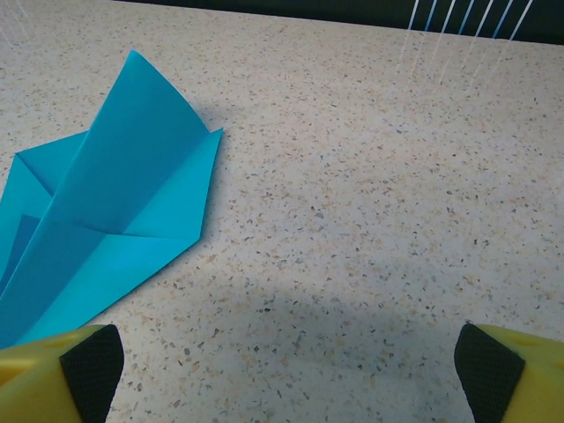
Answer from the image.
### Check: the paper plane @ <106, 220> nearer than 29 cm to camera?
Yes

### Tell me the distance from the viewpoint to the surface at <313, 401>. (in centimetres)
Roughly 15.2 cm

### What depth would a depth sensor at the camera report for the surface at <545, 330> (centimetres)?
Roughly 17.4 cm

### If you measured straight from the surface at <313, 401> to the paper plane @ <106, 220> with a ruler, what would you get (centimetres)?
Roughly 14.9 cm

